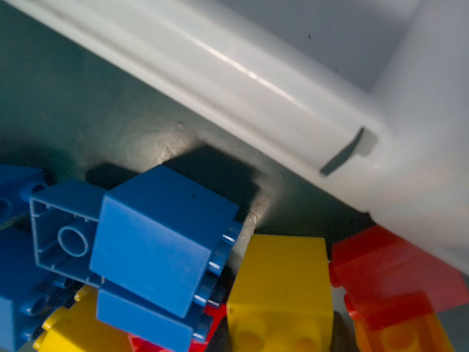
Suppose the blue lego at 168,226 and the blue brick at 66,205 swapped spots. In the image, which side of the blue lego at 168,226 would the blue brick at 66,205 then be on: left or right?
A: left
B: right

B: right

Suppose the picture is mirrored left-to-right. Is the yellow lego at 280,305 then to the right or left of the blue lego at 168,226?
A: left
B: right

A: left

Suppose a calibration error shifted a marker from the blue brick at 66,205 to the yellow lego at 280,305. In which direction is the shift, right or left?
A: right
B: left

A: right

